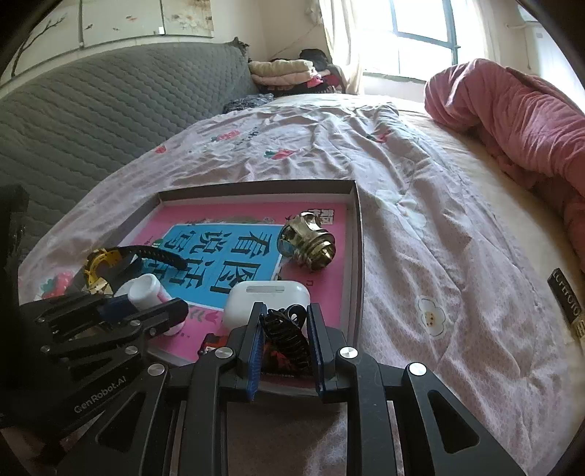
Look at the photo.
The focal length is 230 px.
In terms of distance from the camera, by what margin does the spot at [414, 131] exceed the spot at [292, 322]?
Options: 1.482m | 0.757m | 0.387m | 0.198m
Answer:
0.387m
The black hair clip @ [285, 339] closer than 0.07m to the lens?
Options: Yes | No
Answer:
No
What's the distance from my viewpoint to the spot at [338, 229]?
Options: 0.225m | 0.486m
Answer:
0.225m
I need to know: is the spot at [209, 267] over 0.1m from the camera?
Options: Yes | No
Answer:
Yes
